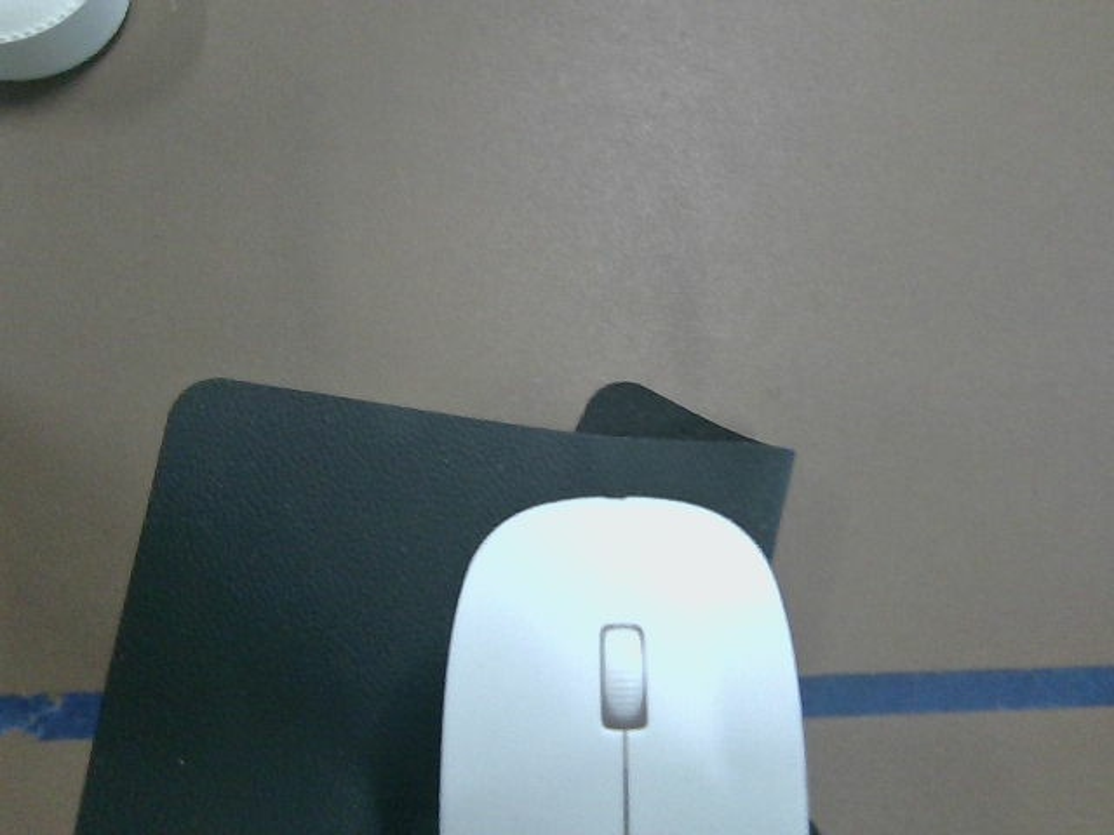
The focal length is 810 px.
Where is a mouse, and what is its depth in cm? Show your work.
Location: (624, 691)
Edge pixels: (448, 665), (794, 665)
Size in pixels = 794 - 448 = 346 px
Actual size ~ 5.5 cm
Distance from the camera = focal length * actual size / size in pixels = 810 * 5.5 / 346 = 12.9 cm
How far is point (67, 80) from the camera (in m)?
0.201
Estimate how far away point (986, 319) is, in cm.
21.4
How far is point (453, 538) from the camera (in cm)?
18.5
